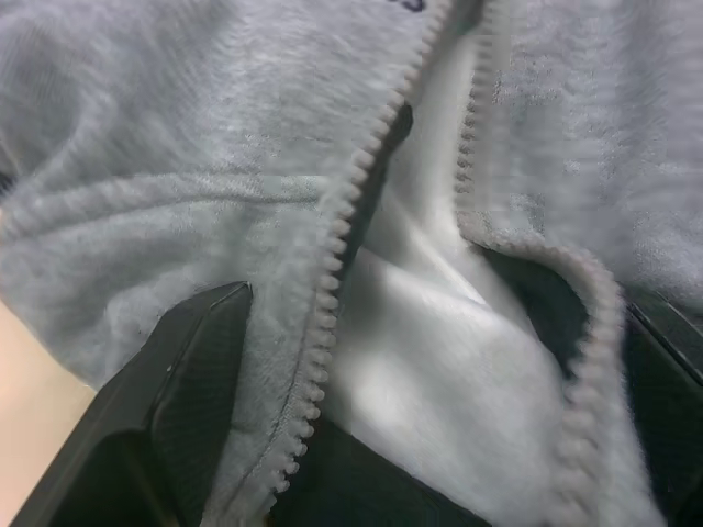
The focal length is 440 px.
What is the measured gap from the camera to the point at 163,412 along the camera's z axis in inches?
2.37

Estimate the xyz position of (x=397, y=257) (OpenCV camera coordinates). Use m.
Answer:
(0.010, -0.002, 0.095)

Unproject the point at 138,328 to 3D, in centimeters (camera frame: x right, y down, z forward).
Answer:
(-4.6, 1.4, 9.4)

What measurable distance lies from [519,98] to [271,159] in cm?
6.0

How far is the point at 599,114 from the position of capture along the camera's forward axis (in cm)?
9.6

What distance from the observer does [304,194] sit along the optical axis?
9.5 cm

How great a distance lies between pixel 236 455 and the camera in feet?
0.264

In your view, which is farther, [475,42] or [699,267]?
[475,42]

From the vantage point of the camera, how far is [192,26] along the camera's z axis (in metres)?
0.104

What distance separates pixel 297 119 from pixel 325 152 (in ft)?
0.036

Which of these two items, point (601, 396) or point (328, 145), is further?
point (328, 145)

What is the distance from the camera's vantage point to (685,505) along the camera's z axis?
0.202ft

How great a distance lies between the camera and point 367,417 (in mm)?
88

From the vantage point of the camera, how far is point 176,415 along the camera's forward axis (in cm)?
6.3

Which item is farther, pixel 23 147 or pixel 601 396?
pixel 23 147

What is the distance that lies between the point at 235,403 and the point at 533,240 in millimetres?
68

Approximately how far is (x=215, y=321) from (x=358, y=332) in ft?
0.097

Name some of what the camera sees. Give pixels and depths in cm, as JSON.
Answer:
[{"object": "parted zip teeth", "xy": [339, 251], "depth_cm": 8.9}]
